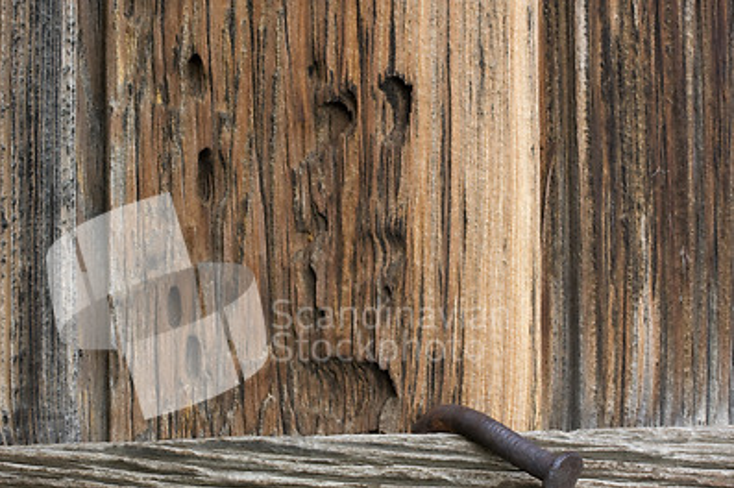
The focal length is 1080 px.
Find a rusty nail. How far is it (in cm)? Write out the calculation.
Location: (505, 446)
Endpoints: (429, 411), (577, 477)
Size in the image = √((577 − 429)² + (477 − 411)²) = 162 px
True size ≈ 3.5 cm
Depth = focal length × true size / size in the image = 1080 × 3.5 / 162 = 23.3 cm
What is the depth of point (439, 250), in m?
0.26
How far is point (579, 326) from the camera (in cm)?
27.0
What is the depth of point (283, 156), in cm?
25.7
